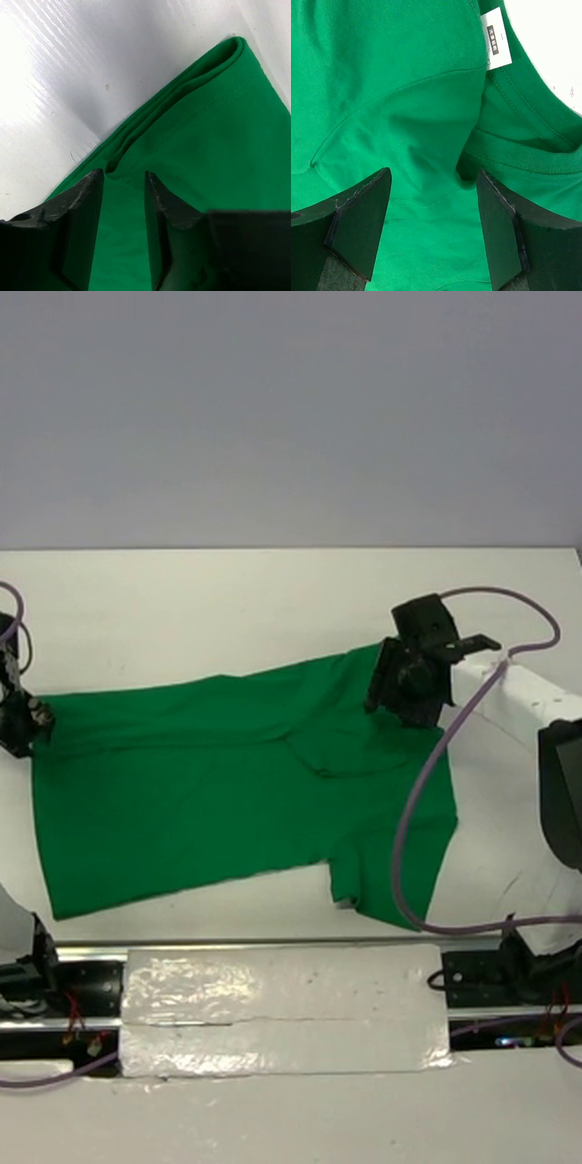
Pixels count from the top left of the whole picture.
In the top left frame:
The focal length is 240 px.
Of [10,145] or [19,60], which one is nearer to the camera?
[19,60]

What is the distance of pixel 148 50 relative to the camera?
0.137 m

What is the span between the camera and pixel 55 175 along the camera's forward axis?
0.173 metres

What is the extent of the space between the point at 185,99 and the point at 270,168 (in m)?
0.092

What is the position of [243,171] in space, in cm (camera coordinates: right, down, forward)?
(7.4, 2.0, 18.4)

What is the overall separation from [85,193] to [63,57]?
0.080 metres

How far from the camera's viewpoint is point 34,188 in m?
0.177

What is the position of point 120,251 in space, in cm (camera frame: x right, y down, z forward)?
(-2.4, 10.0, 22.2)

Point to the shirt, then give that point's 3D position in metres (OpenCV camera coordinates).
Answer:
(223, 121), at (0.051, -0.016, 0.161)

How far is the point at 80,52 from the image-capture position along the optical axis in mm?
133

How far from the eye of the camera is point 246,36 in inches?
5.48

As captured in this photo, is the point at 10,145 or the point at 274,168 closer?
the point at 10,145

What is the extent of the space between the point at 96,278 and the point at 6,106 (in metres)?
0.190

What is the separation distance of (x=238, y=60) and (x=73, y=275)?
0.455ft

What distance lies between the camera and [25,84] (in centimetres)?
13.8

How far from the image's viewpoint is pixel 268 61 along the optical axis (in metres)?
0.148

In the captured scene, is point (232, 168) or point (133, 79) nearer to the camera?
point (133, 79)

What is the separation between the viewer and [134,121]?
6.12 inches
